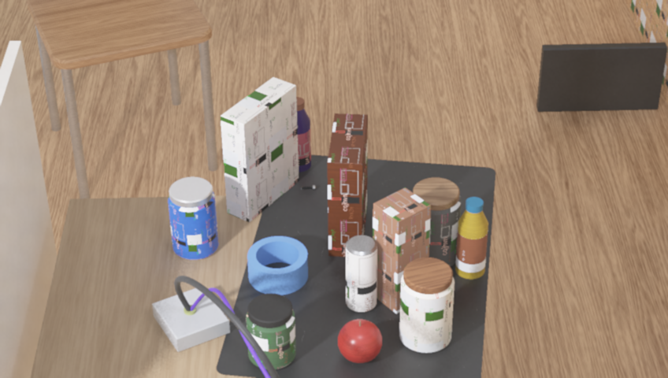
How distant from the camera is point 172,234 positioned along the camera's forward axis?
2.45 m

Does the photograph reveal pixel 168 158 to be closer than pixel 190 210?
No

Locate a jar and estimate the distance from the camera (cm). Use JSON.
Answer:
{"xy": [426, 305], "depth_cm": 218.5}

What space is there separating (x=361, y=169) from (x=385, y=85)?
79.02 inches

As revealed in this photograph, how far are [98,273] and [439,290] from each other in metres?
0.64

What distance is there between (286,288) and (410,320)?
261 millimetres

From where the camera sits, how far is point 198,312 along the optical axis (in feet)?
7.53

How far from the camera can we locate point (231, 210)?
2556 mm

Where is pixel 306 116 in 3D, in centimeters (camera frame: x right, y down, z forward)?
(-5.4, -13.9, 261.6)

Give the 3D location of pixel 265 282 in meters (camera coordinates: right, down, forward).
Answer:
(-0.118, 0.162, 2.363)

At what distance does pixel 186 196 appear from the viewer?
7.834ft

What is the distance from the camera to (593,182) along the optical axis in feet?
12.77

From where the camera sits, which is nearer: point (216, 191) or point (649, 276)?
point (649, 276)

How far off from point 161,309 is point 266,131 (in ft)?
1.31

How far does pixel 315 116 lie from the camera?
4.18m

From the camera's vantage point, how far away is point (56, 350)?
2269 mm

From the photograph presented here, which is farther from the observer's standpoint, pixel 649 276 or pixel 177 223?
pixel 649 276

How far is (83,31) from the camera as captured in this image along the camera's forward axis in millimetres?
3695
